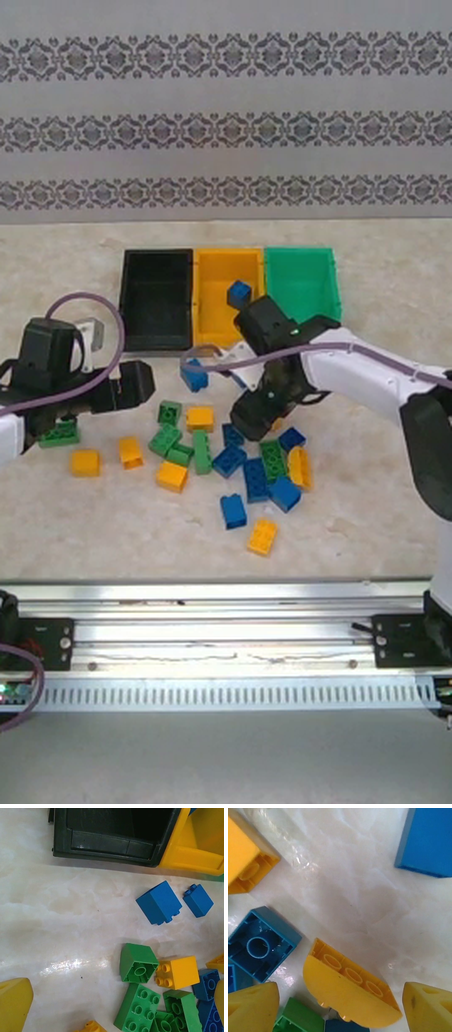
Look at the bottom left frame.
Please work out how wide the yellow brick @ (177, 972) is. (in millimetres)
About 32 millimetres

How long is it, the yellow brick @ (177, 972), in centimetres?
About 5.0 centimetres

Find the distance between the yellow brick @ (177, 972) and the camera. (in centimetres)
About 20.2 centimetres

